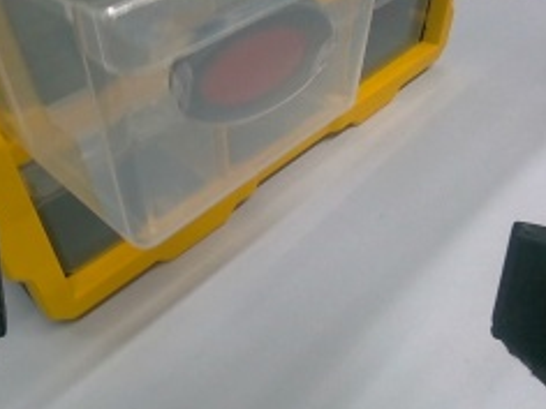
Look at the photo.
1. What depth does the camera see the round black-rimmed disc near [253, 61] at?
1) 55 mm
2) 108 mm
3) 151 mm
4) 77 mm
3)
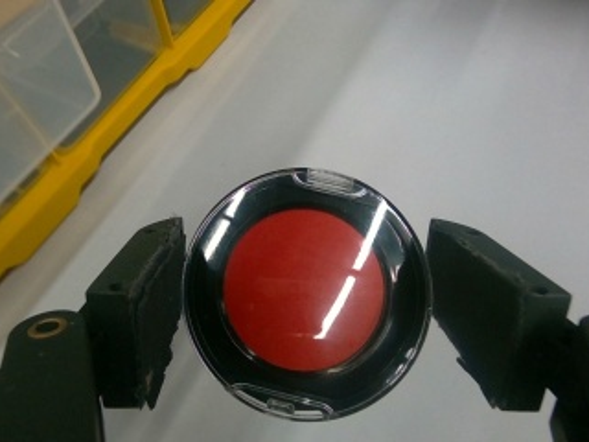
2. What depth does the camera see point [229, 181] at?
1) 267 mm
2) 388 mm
1)
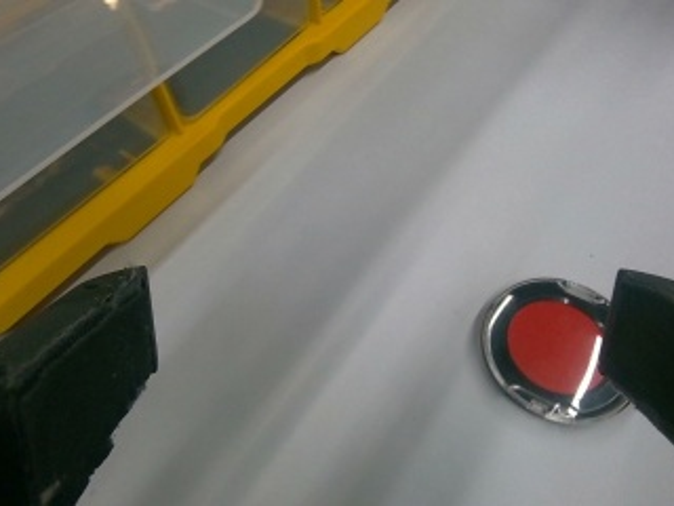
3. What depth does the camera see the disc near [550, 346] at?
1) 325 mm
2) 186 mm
2)
